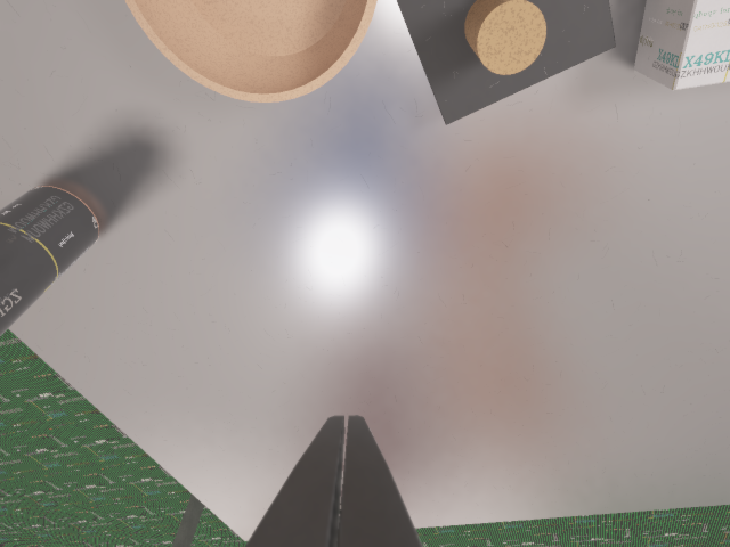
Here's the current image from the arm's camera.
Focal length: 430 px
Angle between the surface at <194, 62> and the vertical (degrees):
9
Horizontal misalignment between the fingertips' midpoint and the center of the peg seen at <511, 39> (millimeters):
80
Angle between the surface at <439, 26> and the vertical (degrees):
90
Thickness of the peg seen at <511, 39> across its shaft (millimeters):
28
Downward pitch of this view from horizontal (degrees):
52
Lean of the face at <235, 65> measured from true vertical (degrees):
23
